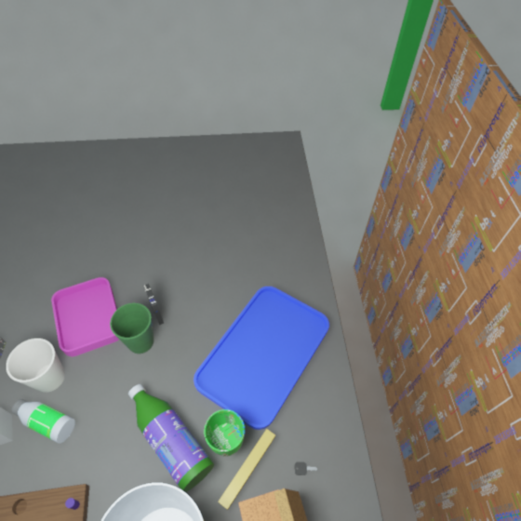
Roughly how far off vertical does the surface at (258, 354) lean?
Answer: 90°
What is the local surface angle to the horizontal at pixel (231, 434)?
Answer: 0°
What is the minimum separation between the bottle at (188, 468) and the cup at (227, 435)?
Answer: 12 mm
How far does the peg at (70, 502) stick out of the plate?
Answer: 28 mm
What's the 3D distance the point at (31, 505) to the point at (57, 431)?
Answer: 122 mm
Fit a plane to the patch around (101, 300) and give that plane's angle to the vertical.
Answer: 90°
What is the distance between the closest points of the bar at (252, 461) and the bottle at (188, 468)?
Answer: 41 mm
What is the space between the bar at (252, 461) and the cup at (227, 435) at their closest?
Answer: 22 mm
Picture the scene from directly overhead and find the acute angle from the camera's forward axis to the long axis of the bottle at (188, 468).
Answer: 42°
